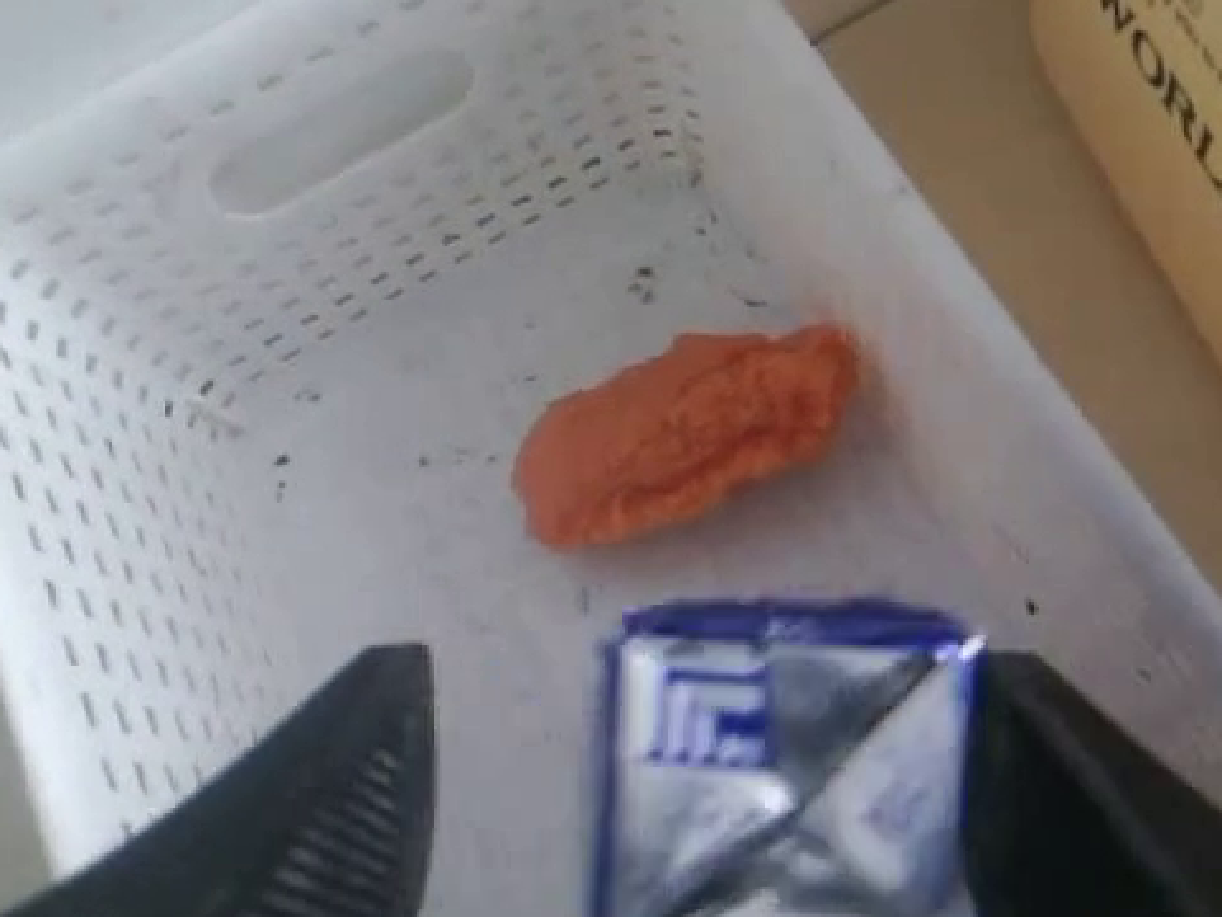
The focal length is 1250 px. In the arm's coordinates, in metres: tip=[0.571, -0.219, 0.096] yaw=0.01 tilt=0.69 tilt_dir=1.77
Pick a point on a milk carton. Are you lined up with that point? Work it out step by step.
Milk carton: at (793, 831)
Spot straight below the gripper: (744, 749)
Offset right in the image ~ 0.006 m
Offset up in the image ~ -0.009 m
Image right, in the arm's axes = (cos(yaw), sin(yaw)) = (cos(0.01), sin(0.01)) = (1.000, 0.010)
Image up, in the arm's axes = (-sin(yaw), cos(yaw)) = (-0.010, 1.000)
Move = offset right * image right + offset up * image up = 0.006 * (1.000, 0.010) + (-0.009) * (-0.010, 1.000) = (0.006, -0.009) m
Target = tip + move = (0.571, -0.219) + (0.006, -0.009) = (0.577, -0.228) m
Distance to move = sqrt(0.006**2 + (-0.009)**2) = 0.011 m
Lined up (within 0.02 m)? 0.011 < 0.02, so yes
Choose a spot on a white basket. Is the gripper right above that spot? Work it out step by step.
White basket: at (120, 438)
Spot straight below the gripper: (744, 749)
Offset right in the image ~ -0.126 m
Offset up in the image ~ 0.060 m
Image right, in the arm's axes = (cos(yaw), sin(yaw)) = (cos(0.01), sin(0.01)) = (1.000, 0.010)
Image up, in the arm's axes = (-sin(yaw), cos(yaw)) = (-0.010, 1.000)
Move = offset right * image right + offset up * image up = -0.126 * (1.000, 0.010) + 0.060 * (-0.010, 1.000) = (-0.127, 0.059) m
Target = tip + move = (0.571, -0.219) + (-0.127, 0.059) = (0.444, -0.160) m
Distance to move = sqrt((-0.127)**2 + 0.059**2) = 0.140 m
Lined up (within 0.02 m)? 0.140 >= 0.02, so no
